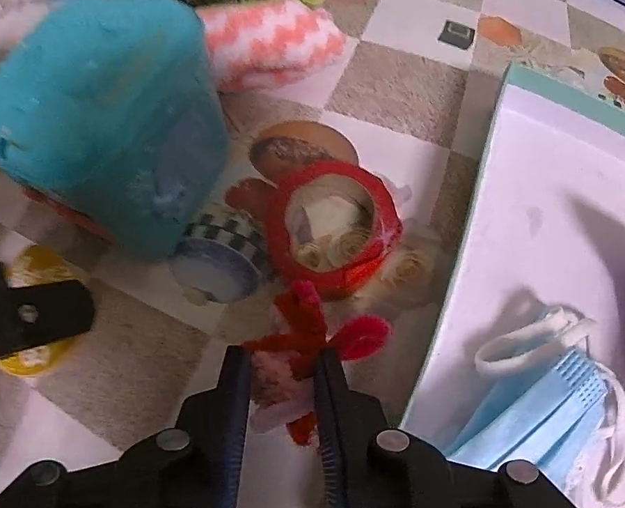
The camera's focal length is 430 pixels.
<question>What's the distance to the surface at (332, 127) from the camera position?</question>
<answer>It's 20.5cm away.</answer>
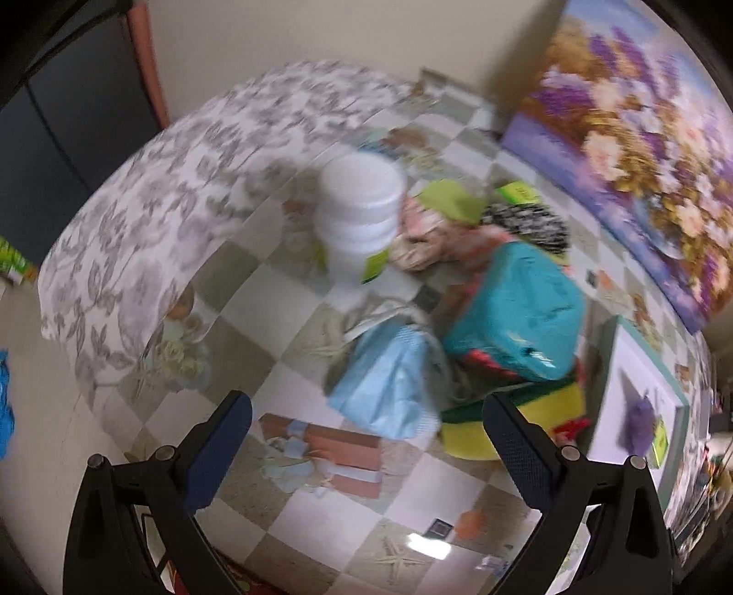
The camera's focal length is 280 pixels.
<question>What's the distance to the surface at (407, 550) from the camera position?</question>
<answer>It's 16.3cm away.</answer>
